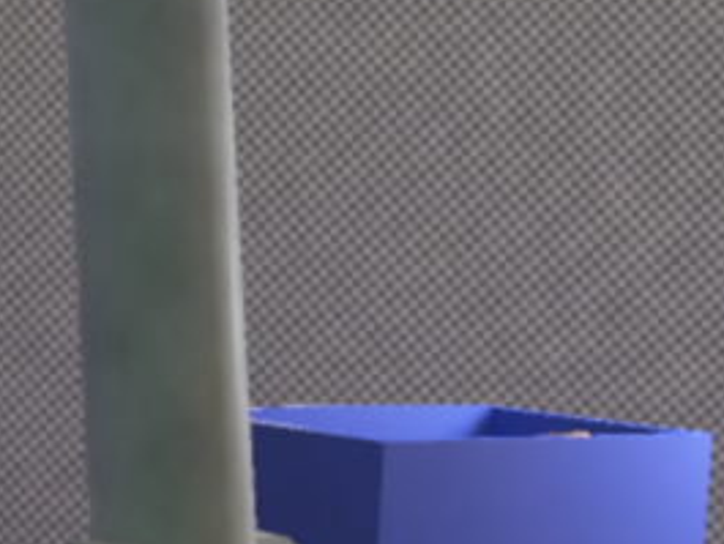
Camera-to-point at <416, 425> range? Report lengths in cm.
133.2 centimeters
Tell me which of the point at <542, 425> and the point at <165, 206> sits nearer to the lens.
The point at <165, 206>
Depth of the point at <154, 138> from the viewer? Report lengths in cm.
79.8 centimeters
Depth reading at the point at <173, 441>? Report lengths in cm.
78.2 centimeters
